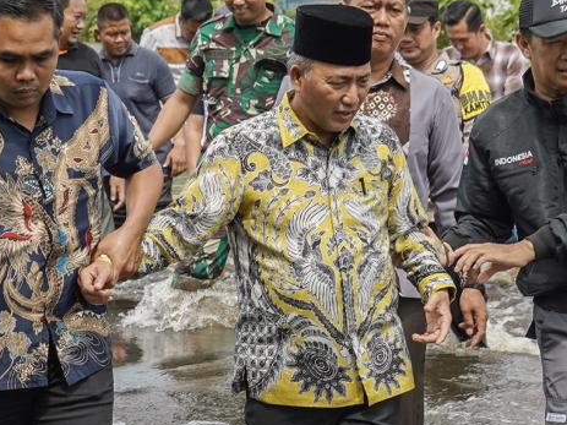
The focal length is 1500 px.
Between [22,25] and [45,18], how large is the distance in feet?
0.32

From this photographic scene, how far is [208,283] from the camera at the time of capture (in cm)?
1039

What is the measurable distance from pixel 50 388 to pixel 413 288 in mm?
2044

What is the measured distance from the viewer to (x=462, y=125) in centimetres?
889

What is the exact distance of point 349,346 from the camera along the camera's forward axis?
197 inches

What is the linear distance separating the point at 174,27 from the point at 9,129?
1244 cm

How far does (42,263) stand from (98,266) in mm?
290

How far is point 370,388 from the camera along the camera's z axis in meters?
5.01

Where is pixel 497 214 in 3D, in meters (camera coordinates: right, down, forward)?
(0.81, 0.01, 5.67)

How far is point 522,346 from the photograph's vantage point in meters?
9.93

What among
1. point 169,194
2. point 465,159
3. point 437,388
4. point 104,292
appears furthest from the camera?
point 169,194

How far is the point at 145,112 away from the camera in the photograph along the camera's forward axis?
11.3 m

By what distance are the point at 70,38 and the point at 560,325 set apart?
5479mm

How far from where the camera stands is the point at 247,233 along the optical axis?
5.11 meters

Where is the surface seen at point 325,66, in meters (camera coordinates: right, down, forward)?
(0.14, -0.48, 4.99)

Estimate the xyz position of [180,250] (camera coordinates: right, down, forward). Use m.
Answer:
(-0.34, 0.13, 5.00)

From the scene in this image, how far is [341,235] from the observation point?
5037 millimetres

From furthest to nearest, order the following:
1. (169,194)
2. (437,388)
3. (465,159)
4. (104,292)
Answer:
(169,194), (437,388), (465,159), (104,292)

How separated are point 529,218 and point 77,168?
1648mm

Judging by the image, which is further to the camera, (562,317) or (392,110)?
(392,110)

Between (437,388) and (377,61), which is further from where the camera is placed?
(437,388)

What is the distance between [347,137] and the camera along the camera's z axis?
518 cm
